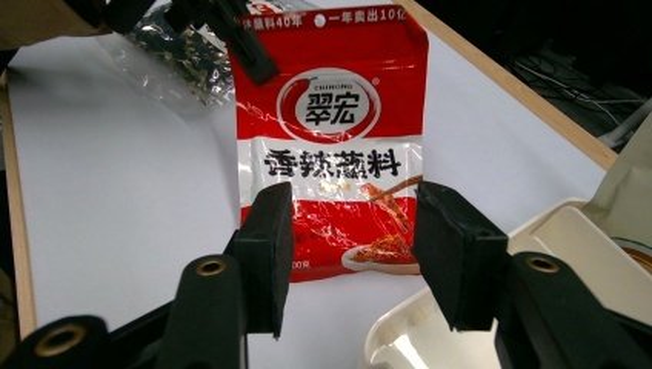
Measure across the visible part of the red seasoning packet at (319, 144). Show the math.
True size ≈ 14.6 cm
Endpoints: (238, 149), (420, 138)
Apparent size = √((420 - 238)² + (149 - 138)²) = 182 px
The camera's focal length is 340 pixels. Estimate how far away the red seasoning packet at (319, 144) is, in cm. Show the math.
Depth = focal length × true size / apparent size = 340 × 14.6 / 182 = 27.3 cm
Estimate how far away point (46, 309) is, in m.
0.213
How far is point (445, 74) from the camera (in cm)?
42.7
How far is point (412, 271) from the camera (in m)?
0.252
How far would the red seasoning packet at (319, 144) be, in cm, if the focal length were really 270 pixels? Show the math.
Depth = focal length × true size / apparent size = 270 × 14.6 / 182 = 21.7 cm
